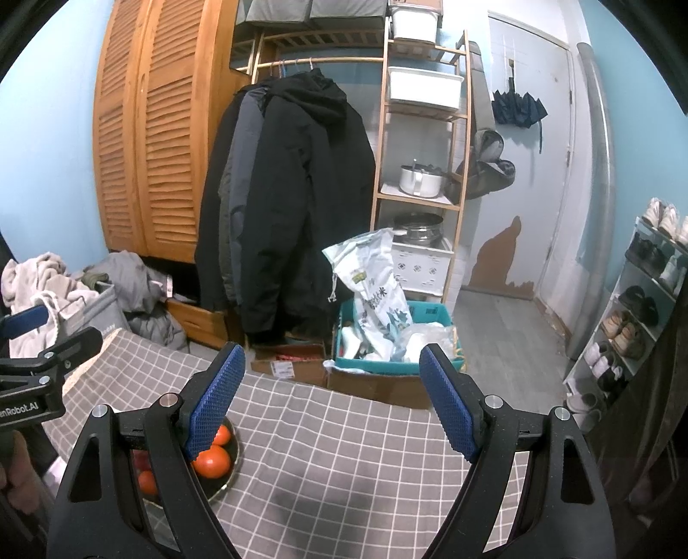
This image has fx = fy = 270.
Looking from the camera, how much further away is the surface at (x=181, y=294) than the surface at (x=437, y=309)?
(1) 344 mm
(2) 78 mm
(3) 128 mm
(4) 210 mm
4
Which has the larger distance to the camera, the surface at (x=484, y=354) or the surface at (x=312, y=363)?
(1) the surface at (x=484, y=354)
(2) the surface at (x=312, y=363)
1
How far from the camera would you say the surface at (x=258, y=252) is?
(1) 654 mm
(2) 1185 mm
1
is the surface at (x=402, y=492) nearer to camera compared to the surface at (x=501, y=233)
(1) No
(2) Yes
2
